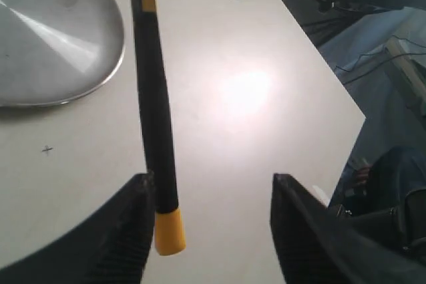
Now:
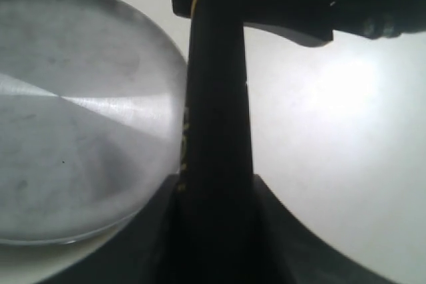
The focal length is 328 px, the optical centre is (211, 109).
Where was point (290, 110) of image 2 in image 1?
[194, 69]
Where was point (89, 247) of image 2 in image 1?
[24, 120]
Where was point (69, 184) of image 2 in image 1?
[11, 72]
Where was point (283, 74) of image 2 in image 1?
[193, 43]
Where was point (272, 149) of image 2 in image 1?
[176, 91]
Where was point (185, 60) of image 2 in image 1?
[117, 9]
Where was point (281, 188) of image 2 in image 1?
[179, 117]
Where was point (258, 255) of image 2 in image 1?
on the gripper
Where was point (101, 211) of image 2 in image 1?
[37, 97]
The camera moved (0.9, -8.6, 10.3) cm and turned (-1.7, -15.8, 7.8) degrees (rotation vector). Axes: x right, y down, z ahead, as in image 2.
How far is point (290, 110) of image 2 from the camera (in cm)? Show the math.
Match in image 1: (194, 69)
Lens distortion: small
With the camera's turn undone = (194, 69) rotated by (1.7, 15.8, -7.8) degrees = (279, 55)
Parallax in y = 55 - 110 = -55 px
Pixels from centre = 55 - 109 = -54 px
Depth = (focal length × move down - pixels from centre × move ahead) / parallax = (328 × (-8.6) - (-54) × 10.3) / (-55) = (-2820.8 - (-556.2)) / (-55) = -2264.6 / (-55) = 41.2 cm
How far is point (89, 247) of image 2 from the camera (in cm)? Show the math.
Match in image 1: (24, 120)
Lens distortion: small
With the camera's turn undone = (24, 120) rotated by (1.7, 15.8, -7.8) degrees = (132, 126)
Parallax in y = 126 - 247 = -121 px
Pixels from centre = 126 - 109 = 17 px
Depth = (focal length × move down - pixels from centre × move ahead) / parallax = (328 × (-8.6) - 17 × 10.3) / (-121) = (-2820.8 - 175.1) / (-121) = -2995.9 / (-121) = 24.8 cm
